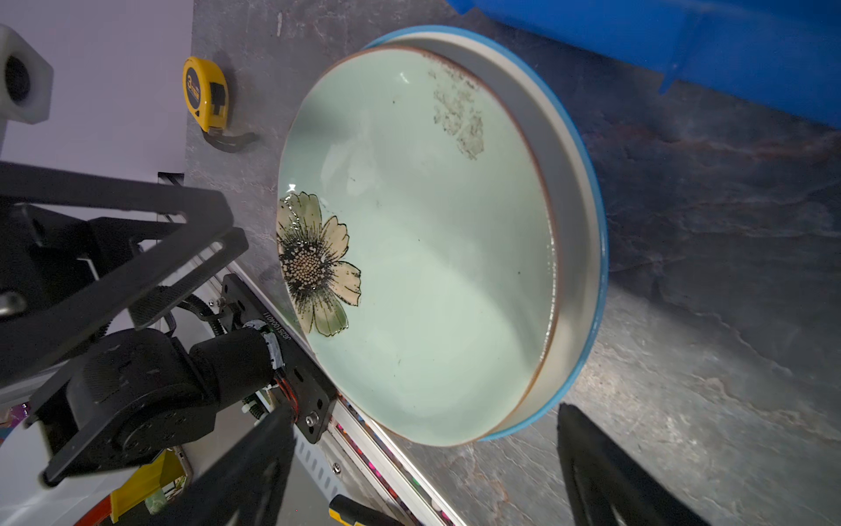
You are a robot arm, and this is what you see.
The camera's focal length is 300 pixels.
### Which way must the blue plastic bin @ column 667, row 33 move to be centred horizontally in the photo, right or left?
left

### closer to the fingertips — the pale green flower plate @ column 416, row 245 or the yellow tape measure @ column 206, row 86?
pale green flower plate

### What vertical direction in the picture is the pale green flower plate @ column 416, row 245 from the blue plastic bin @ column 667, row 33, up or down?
down

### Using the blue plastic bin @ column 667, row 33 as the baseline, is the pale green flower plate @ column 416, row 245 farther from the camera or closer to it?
farther

